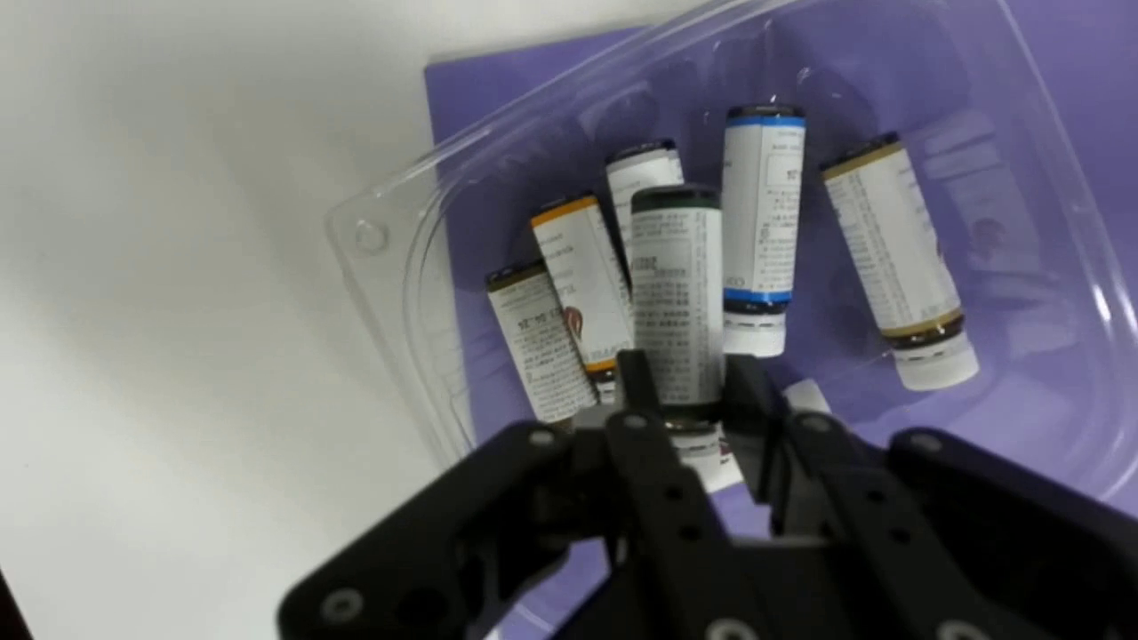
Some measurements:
If the orange-banded bottle at <582, 284> is dragged toward the gold-banded bottle at <896, 244>, which side of the orange-banded bottle at <582, 284> leads, left or right? -> Right.
To drop the blue-banded bottle at <764, 212> out of the shot soonest, which way should the camera pan, right or left? -> Left.
Were the wrist camera rolled upside down about its lens axis, would the gold-banded bottle at <896, 244> show up to the left or right of the brown-banded bottle at <542, 347>? -> Left.
To slide the orange-banded bottle at <582, 284> away from the blue-banded bottle at <764, 212>, which way should I push it, right or left, from the camera's view? -> Left.
Discarding the one that sits higher in the picture, which of the blue-banded bottle at <764, 212> or the brown-banded bottle at <542, 347> is kept? -> The brown-banded bottle.
